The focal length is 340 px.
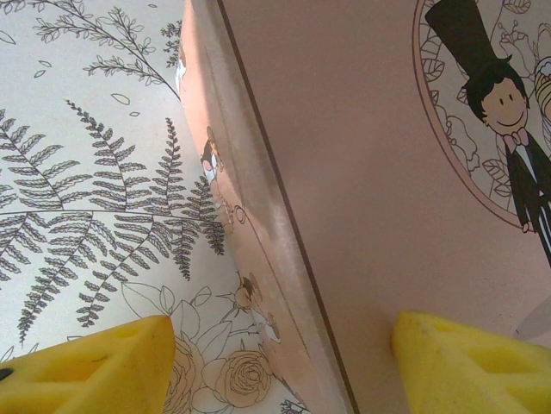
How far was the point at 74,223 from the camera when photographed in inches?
5.71

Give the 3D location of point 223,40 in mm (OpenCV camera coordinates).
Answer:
(-15, -44, 89)

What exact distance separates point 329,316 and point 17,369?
6.9 cm

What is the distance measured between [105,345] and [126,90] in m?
0.128

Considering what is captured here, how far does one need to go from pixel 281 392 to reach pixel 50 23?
0.678 feet

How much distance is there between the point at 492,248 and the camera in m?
0.109

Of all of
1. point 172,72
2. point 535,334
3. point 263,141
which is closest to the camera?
point 263,141

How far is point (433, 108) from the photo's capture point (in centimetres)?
10.9

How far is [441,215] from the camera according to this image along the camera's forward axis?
0.341ft

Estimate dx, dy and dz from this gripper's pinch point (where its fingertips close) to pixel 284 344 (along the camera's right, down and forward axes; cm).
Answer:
(0.0, 1.6, 3.0)

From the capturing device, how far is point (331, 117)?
0.314 ft

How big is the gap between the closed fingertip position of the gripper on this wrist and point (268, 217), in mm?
32

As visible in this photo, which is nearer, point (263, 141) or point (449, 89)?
point (263, 141)

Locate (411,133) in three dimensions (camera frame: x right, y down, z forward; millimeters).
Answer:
(42, -23, 104)

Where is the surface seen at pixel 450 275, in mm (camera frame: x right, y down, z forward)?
(53, 21, 102)

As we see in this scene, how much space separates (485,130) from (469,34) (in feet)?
0.118

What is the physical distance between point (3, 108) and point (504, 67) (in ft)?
0.668

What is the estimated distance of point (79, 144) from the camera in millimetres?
150

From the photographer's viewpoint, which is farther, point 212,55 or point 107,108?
point 107,108

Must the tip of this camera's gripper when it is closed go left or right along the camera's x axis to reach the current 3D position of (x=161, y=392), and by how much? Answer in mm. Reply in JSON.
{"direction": "left", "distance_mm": 32}

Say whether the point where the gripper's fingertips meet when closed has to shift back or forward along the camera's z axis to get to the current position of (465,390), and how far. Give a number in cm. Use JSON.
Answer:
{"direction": "back", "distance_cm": 3.4}

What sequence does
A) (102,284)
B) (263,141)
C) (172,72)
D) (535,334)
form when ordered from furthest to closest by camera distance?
1. (172,72)
2. (102,284)
3. (535,334)
4. (263,141)

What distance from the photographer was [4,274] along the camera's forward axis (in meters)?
0.134

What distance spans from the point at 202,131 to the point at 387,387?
115mm

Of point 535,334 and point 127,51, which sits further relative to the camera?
point 127,51

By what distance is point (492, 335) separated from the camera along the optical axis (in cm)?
7.4

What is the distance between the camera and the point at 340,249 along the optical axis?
0.092 metres
